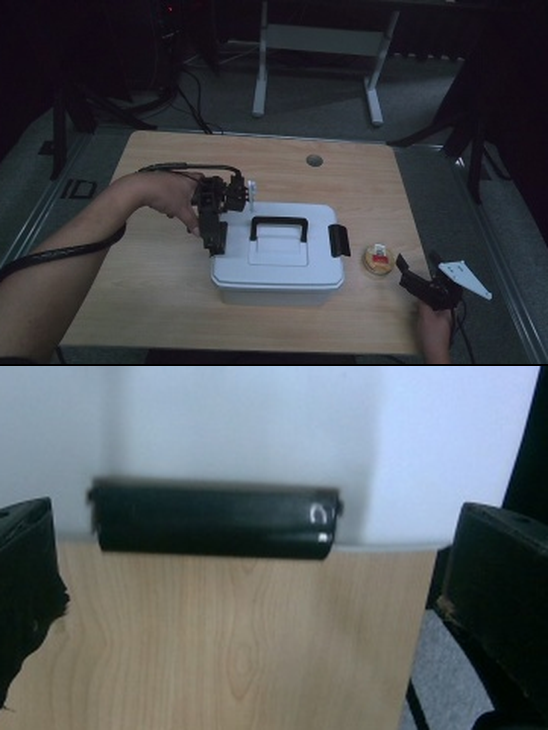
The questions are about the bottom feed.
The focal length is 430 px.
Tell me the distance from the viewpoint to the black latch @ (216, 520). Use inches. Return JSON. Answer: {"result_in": 4.7}
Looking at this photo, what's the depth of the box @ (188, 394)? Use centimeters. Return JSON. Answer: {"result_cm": 11.5}
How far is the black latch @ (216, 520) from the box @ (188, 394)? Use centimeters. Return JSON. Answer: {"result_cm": 3.5}
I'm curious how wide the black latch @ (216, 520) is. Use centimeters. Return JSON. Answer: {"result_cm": 2.0}
